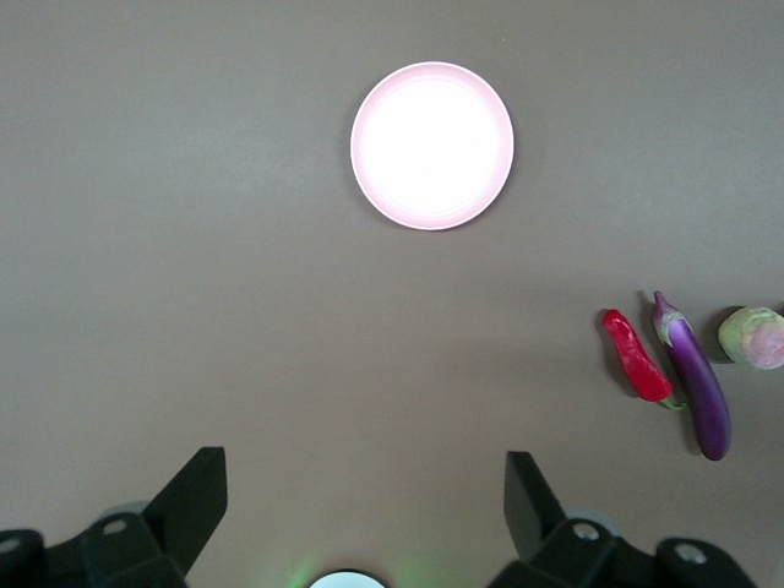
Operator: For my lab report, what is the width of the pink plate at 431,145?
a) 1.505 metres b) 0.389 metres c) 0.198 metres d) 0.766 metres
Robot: c
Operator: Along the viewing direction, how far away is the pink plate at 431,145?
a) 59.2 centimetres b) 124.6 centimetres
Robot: a
